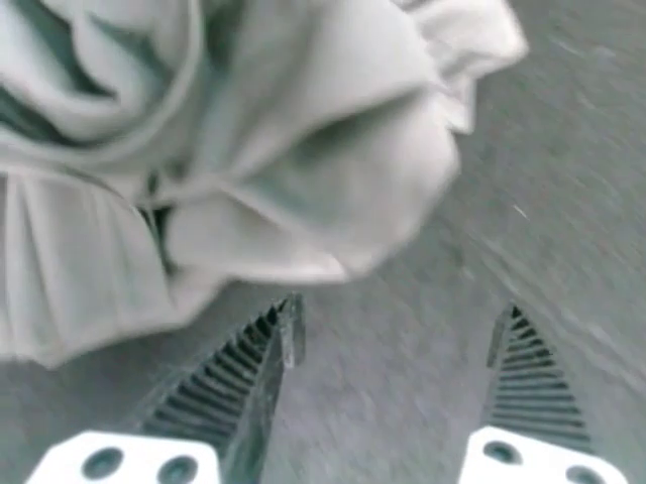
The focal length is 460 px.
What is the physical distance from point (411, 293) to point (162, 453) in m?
0.14

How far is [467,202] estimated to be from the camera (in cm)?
18.8

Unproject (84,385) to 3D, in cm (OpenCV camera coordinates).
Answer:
(-9.5, 6.1, 18.7)

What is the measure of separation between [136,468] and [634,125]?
0.692ft

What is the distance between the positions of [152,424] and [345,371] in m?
0.12

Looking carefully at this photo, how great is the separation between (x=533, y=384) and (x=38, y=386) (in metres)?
0.19

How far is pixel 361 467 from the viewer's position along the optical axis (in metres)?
0.18

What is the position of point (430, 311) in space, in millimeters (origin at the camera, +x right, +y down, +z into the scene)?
(46, 31, 187)

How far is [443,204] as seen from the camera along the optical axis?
18.8 cm

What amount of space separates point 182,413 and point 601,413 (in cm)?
17.9

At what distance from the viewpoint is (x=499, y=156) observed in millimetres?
187

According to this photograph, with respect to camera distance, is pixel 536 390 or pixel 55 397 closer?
pixel 536 390

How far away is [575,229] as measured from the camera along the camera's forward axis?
185mm

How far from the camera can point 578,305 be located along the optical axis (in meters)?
0.19

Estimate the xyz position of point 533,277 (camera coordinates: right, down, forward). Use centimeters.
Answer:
(8.7, 1.7, 18.6)

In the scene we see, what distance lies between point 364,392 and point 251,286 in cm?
6.3

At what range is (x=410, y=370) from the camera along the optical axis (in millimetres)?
186

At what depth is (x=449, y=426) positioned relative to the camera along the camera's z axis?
18.6cm

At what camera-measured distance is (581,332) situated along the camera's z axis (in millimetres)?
186

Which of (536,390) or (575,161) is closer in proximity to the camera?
(536,390)
